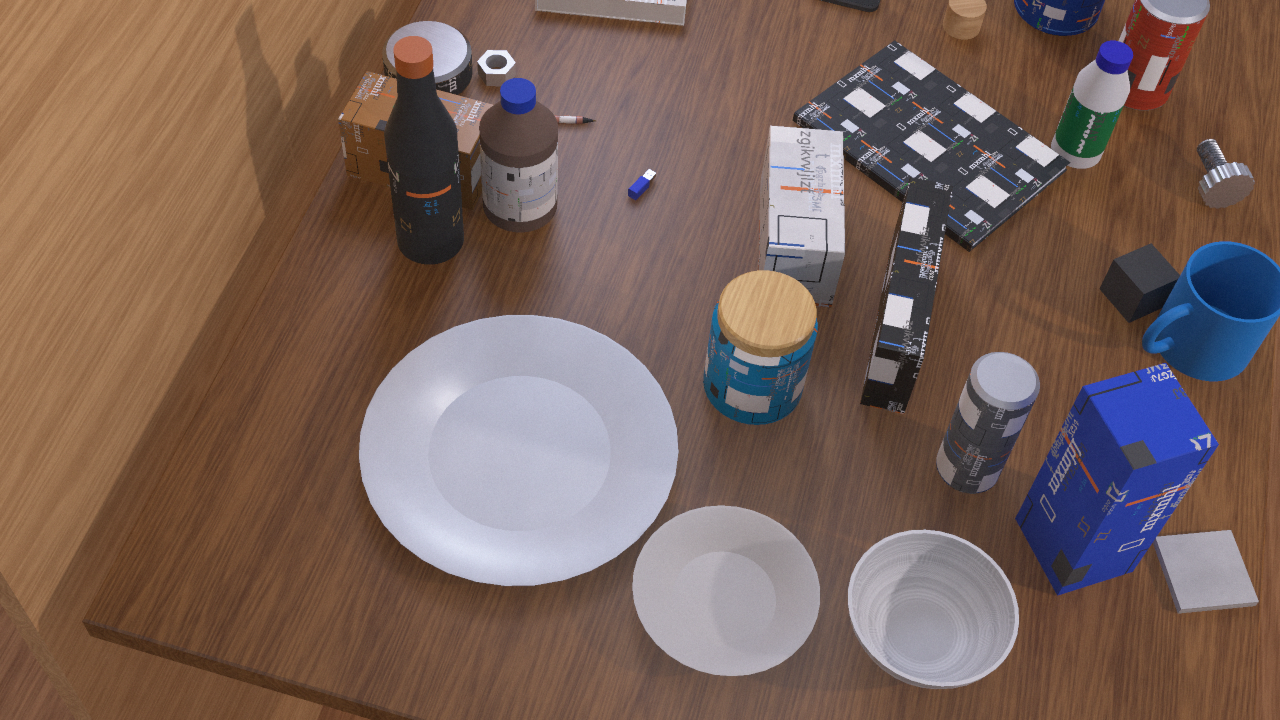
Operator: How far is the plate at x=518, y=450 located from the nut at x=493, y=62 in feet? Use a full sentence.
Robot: Going straight from the plate at x=518, y=450 to the nut at x=493, y=62 covers 1.5 ft.
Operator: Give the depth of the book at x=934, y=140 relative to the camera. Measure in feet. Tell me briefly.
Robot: The book at x=934, y=140 sits 4.8 ft from the camera.
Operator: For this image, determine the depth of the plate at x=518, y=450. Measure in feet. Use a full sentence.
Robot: Along the camera's viewing axis, the plate at x=518, y=450 is 4.1 ft out.
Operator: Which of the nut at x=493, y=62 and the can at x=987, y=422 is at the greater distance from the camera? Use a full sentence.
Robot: Between the nut at x=493, y=62 and the can at x=987, y=422, the more distant from the lens is the nut.
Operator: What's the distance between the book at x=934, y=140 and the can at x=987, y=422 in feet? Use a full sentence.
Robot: Going straight from the book at x=934, y=140 to the can at x=987, y=422 covers 1.3 ft.
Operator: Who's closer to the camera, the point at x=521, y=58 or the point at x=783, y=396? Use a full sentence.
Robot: For the point at x=521, y=58 versus the point at x=783, y=396, closer to the camera is the point at x=783, y=396.
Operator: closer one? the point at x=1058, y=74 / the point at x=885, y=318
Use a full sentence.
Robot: The nearer to the camera, of the point at x=1058, y=74 and the point at x=885, y=318, is the point at x=885, y=318.
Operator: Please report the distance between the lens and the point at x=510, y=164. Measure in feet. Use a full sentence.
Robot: The point at x=510, y=164 appears at a camera distance of 4.4 ft.
